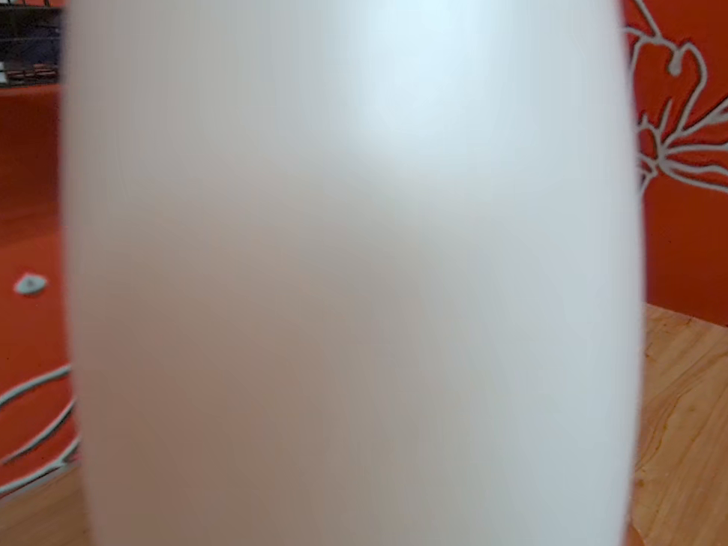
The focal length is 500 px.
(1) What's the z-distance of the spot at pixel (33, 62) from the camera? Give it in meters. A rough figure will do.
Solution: 0.27 meters
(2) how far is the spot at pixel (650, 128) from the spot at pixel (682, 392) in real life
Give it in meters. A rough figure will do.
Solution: 0.31 meters
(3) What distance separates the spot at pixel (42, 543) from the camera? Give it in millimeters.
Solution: 343 millimeters
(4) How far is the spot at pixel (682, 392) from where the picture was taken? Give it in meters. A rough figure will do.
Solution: 0.41 meters
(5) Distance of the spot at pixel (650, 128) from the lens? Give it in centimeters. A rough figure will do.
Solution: 58 centimeters
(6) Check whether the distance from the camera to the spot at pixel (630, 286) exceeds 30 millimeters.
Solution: Yes
